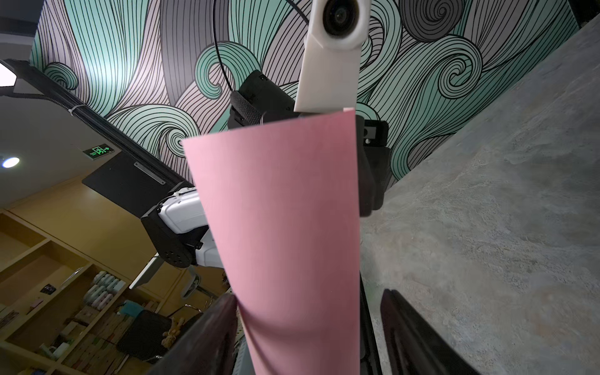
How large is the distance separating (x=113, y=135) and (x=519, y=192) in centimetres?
96.9

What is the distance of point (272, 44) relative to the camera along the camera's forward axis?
532mm

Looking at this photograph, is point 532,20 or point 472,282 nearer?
point 472,282

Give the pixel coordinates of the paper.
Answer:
[286, 227]

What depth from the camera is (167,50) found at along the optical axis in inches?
21.51

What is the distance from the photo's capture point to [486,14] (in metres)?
0.494

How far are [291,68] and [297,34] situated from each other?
70 mm

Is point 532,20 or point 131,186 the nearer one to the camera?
point 532,20

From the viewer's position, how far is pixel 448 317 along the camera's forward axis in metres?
0.313

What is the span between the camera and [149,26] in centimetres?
52.4

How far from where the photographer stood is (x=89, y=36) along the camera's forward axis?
538 mm

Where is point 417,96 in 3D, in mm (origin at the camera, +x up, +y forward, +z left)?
(224, 574, -304)

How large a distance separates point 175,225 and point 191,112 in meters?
0.390

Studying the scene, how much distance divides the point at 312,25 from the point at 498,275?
38.1 centimetres

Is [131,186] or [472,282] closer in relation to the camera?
[472,282]

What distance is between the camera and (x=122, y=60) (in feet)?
1.834

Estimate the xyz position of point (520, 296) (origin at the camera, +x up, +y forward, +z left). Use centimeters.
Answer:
(-13.3, 26.7, -27.3)

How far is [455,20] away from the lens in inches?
19.71
